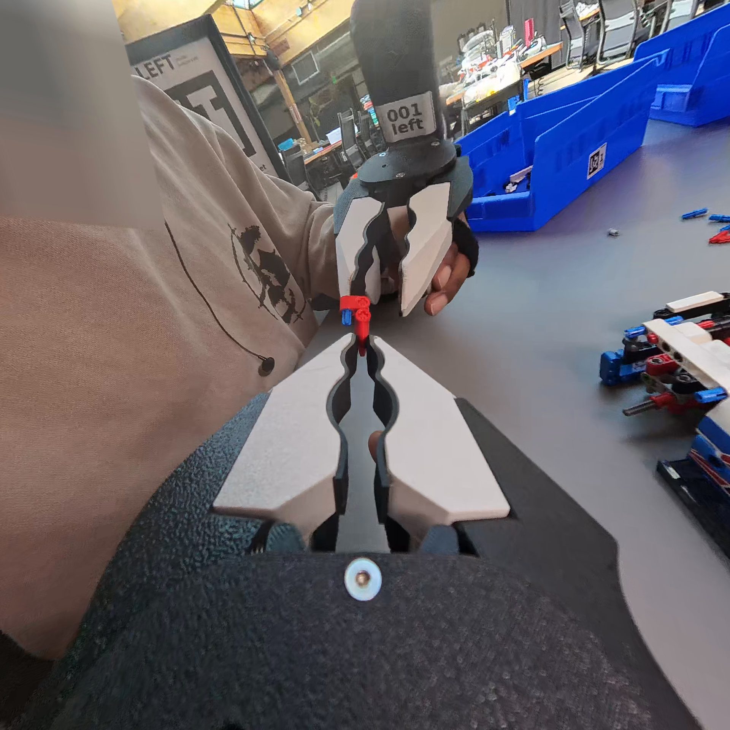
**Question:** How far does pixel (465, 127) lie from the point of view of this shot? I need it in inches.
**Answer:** Around 92.3 in.

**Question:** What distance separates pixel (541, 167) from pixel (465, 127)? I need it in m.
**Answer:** ~2.627 m

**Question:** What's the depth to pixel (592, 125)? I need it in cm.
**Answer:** 36.3 cm.

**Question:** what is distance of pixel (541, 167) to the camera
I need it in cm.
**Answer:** The camera is 34.0 cm from pixel (541, 167).

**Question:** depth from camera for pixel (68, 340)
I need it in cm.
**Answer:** Estimated at 19.6 cm.

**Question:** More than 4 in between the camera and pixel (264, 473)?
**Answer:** No

